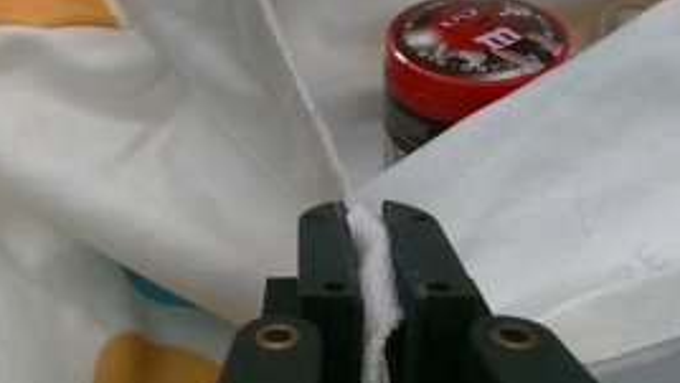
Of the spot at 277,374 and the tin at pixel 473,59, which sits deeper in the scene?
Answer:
The tin at pixel 473,59
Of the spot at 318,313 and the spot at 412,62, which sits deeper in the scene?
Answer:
The spot at 412,62
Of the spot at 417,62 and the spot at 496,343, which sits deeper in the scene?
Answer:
The spot at 417,62
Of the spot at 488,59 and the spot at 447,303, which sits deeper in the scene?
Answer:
The spot at 488,59
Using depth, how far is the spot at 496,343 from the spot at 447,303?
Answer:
1.0 centimeters
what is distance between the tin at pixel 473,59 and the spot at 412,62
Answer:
2.0 centimeters
